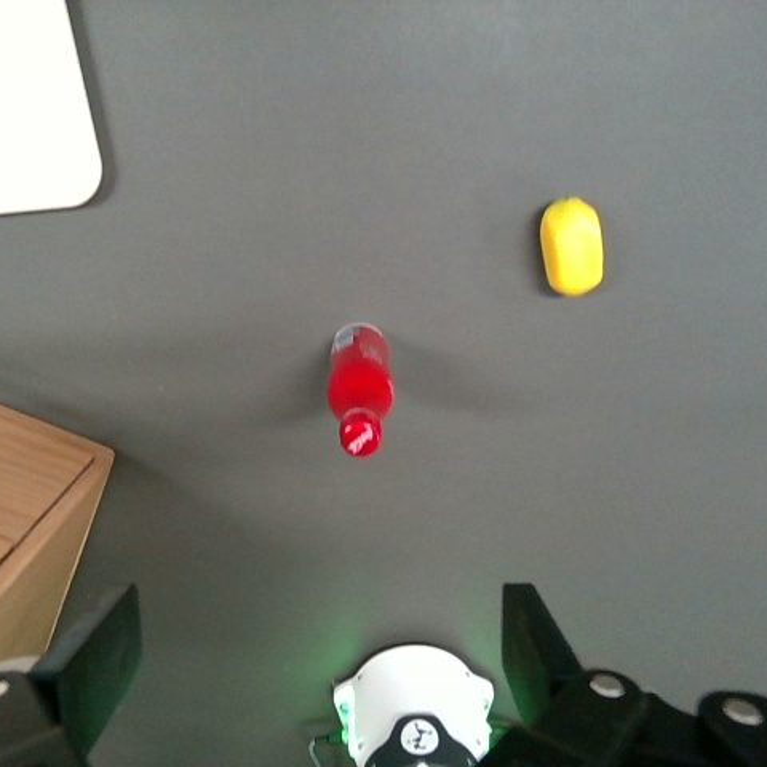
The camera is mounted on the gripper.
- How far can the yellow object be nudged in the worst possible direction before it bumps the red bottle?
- 14.6 cm.
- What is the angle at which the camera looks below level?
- 68 degrees.
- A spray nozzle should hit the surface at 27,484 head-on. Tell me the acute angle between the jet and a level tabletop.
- 1 degree.
